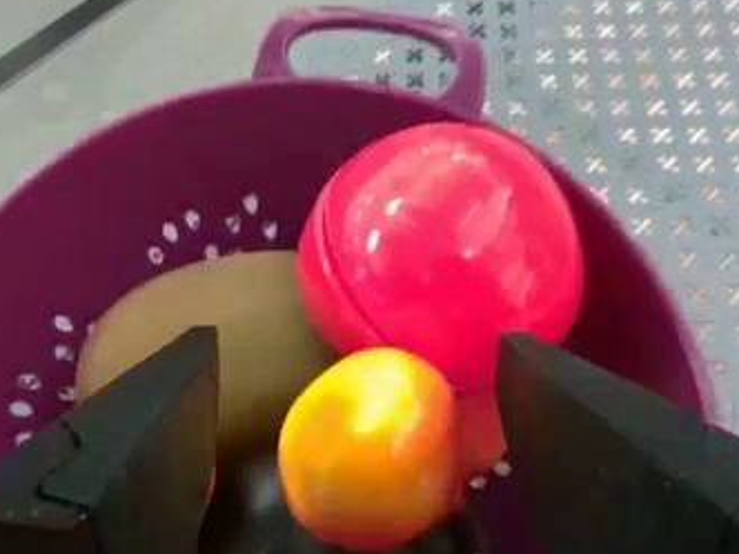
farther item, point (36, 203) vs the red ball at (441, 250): point (36, 203)
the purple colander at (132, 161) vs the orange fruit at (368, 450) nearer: orange fruit
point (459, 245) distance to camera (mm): 127
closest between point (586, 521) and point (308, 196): point (586, 521)
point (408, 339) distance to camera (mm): 129
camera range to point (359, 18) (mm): 171
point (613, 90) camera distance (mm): 245
